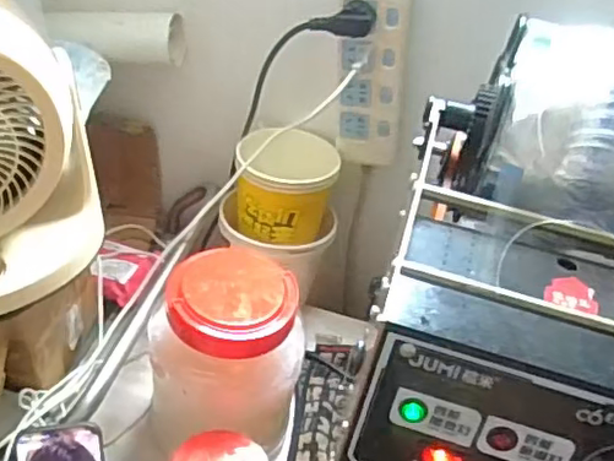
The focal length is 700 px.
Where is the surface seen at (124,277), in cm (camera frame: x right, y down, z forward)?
(-22.9, 6.0, 84.8)

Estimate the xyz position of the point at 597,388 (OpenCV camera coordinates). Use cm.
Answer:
(15.0, 8.4, 37.7)

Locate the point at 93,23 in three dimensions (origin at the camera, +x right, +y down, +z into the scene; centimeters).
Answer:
(-24.4, -23.0, 79.9)

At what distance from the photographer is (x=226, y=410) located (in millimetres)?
723

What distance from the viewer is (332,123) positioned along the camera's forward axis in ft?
2.746

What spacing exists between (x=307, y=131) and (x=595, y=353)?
0.507 meters

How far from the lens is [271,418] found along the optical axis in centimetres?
75.0

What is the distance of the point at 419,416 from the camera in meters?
0.399

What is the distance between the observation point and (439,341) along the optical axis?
386mm

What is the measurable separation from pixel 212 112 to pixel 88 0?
0.619 feet

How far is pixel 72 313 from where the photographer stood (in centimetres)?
79.8

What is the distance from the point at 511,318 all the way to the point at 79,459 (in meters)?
0.421

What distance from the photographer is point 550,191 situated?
490mm

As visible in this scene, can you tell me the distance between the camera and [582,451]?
1.284 ft

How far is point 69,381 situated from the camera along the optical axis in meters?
0.761

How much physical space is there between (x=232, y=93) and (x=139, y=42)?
128 mm
